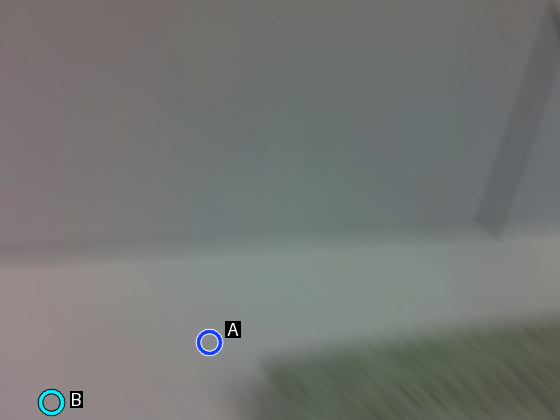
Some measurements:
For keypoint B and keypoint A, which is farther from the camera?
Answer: keypoint A
